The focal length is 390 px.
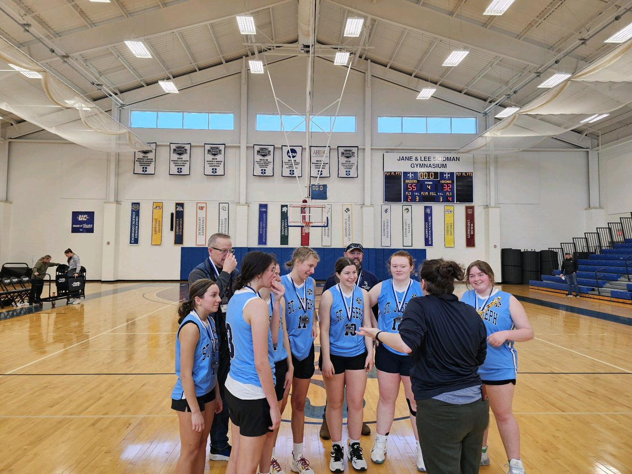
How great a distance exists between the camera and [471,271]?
2732 mm

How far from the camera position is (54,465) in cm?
272

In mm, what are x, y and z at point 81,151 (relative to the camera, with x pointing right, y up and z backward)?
(-10237, 3742, -16875)

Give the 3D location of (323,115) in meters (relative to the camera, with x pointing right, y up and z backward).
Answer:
(0.32, 5.44, -17.22)

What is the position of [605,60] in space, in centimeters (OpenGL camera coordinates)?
(573, 349, -764)

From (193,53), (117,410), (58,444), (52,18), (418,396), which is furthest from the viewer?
(193,53)

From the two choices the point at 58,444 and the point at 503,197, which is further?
the point at 503,197

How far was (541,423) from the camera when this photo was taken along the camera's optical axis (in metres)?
3.49

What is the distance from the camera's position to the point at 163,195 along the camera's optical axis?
55.4ft

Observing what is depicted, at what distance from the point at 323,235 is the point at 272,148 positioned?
14.6 feet

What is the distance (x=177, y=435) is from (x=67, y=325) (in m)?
6.08

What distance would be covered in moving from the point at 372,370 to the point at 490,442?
7.70 ft

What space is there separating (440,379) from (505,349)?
1027 mm

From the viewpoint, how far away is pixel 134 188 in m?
16.8

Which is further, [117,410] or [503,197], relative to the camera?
[503,197]

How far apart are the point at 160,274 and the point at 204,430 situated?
15.8 meters

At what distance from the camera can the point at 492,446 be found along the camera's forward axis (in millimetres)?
3061

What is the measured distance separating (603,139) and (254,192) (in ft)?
51.4

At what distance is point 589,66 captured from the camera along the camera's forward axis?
8.15 meters

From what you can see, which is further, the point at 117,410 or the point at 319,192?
the point at 319,192

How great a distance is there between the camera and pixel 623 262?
13.7 m

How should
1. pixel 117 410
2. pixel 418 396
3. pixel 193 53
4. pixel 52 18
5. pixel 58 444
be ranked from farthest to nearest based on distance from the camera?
1. pixel 193 53
2. pixel 52 18
3. pixel 117 410
4. pixel 58 444
5. pixel 418 396

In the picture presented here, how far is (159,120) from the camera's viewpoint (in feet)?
55.8
